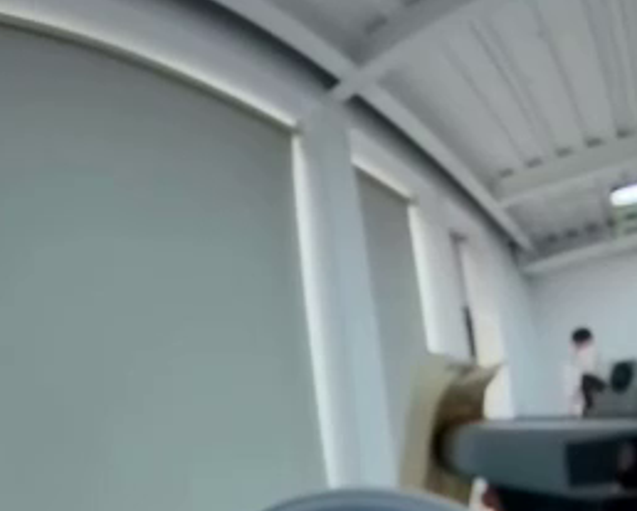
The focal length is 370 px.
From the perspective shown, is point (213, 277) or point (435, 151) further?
point (435, 151)

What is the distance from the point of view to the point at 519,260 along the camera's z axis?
385.9cm

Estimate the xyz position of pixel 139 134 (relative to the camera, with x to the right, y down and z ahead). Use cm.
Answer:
(-61.0, -44.6, 131.8)

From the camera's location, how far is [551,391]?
11.429 ft

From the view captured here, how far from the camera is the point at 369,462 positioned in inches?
48.26

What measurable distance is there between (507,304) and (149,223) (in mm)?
2963

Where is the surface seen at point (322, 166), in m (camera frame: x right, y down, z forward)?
(0.014, -0.397, 1.753)

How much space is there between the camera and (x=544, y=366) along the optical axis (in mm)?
3639

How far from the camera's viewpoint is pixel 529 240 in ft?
11.940

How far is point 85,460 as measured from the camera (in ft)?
2.582

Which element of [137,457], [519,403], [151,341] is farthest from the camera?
[519,403]

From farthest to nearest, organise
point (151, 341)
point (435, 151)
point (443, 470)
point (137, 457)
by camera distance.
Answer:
point (435, 151), point (151, 341), point (137, 457), point (443, 470)

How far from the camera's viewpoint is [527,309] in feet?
12.110

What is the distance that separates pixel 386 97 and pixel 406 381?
4.848 feet

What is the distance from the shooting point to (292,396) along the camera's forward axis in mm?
1347

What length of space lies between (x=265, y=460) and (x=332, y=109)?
5.321 feet

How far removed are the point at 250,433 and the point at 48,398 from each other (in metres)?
0.646

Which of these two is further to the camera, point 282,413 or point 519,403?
point 519,403

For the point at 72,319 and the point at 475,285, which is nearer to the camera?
the point at 72,319

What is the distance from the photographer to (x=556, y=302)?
3.788 meters

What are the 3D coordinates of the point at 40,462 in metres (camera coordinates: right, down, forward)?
(-0.707, 0.441, 0.712)

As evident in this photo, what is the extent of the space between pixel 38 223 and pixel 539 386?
4.198 m

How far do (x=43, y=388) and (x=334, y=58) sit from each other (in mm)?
1671
